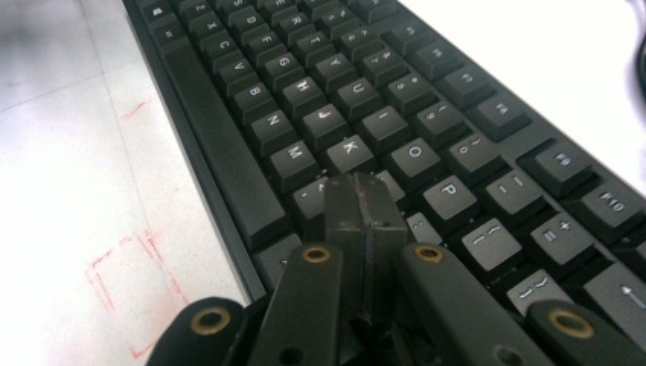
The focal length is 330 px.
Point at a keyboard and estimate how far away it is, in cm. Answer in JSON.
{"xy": [317, 89], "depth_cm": 14.1}
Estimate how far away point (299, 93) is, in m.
0.140
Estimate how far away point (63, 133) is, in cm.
16.5
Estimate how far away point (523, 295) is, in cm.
9.4
